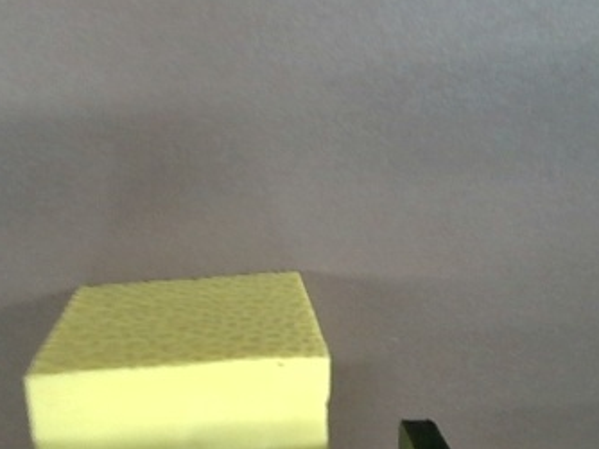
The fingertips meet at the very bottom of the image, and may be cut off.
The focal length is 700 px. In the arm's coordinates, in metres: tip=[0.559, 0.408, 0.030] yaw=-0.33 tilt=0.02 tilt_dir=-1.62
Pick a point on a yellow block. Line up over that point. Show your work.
Yellow block: at (178, 394)
Spot straight below the gripper: (195, 435)
Offset right in the image ≈ -0.001 m
Offset up in the image ≈ 0.025 m
Image right, in the arm's axes = (cos(yaw), sin(yaw)) = (cos(-0.33), sin(-0.33)) = (0.946, -0.324)
Image up, in the arm's axes = (-sin(yaw), cos(yaw)) = (0.324, 0.946)
Move = offset right * image right + offset up * image up = -0.001 * (0.946, -0.324) + 0.025 * (0.324, 0.946) = (0.007, 0.024) m
Target = tip + move = (0.559, 0.408) + (0.007, 0.024) = (0.566, 0.432) m
Length of the move = sqrt(0.007^2 + 0.024^2) = 0.025 m
Lined up before the move (within 0.02 m)? 0.025 >= 0.02, so no
